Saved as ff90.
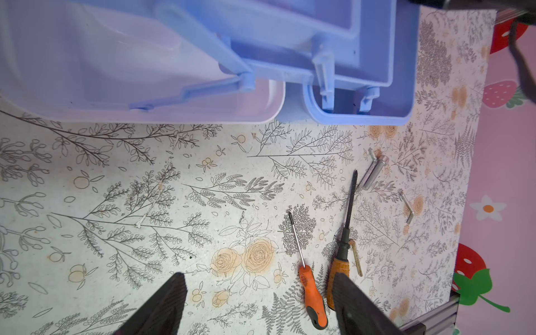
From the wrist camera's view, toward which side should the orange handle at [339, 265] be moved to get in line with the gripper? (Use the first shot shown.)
Left.
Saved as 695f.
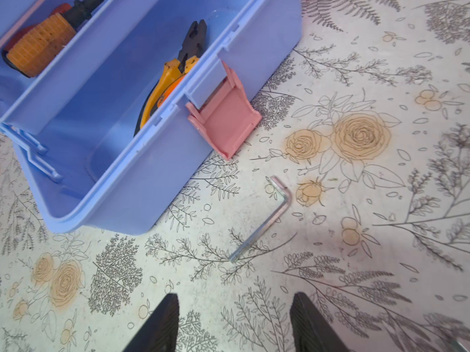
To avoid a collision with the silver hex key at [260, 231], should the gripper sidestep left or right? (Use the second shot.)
Left.
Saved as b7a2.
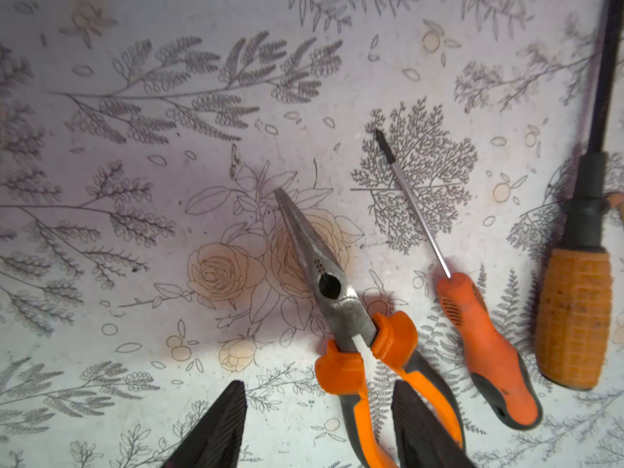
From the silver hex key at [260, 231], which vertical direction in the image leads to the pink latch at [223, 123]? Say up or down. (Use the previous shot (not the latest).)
Up.
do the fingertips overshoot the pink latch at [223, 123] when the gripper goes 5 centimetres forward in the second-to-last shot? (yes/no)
No.
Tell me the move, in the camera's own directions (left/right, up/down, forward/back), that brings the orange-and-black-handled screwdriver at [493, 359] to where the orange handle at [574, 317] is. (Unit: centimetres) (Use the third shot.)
Right: 3.8 centimetres; up: 1.9 centimetres; back: 0.1 centimetres.
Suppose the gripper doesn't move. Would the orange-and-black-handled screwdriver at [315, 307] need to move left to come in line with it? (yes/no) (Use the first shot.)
Yes.
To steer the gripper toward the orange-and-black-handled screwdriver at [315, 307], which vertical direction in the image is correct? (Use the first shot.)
Down.
